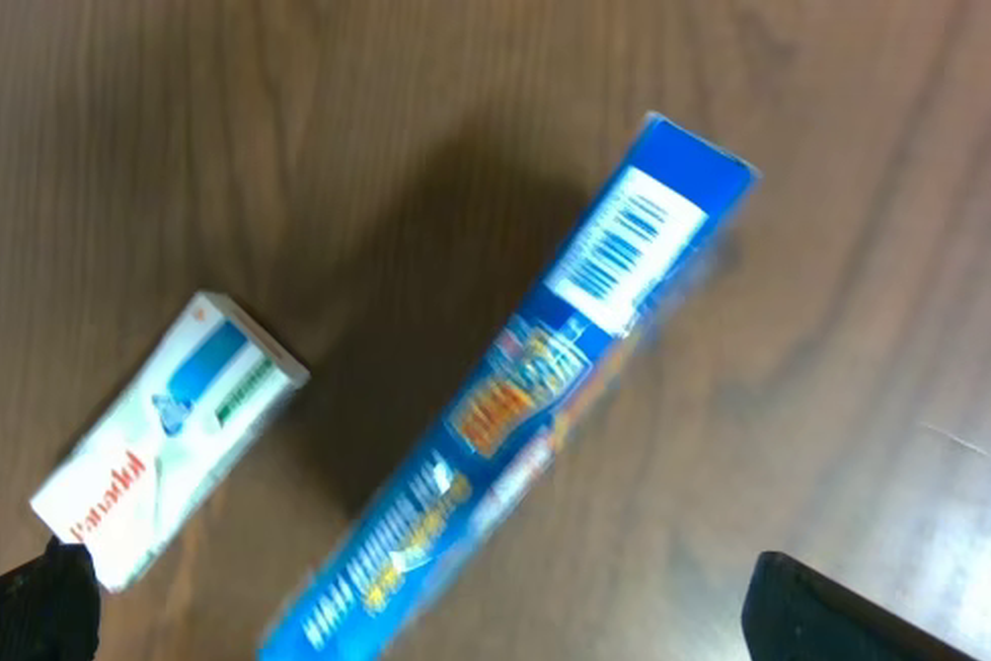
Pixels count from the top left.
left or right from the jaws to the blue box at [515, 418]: right
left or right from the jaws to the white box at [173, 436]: left
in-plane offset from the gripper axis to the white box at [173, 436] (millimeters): left by 98, down by 64
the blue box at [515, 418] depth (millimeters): 153
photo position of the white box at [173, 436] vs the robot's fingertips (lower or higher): higher
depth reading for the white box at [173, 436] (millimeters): 260
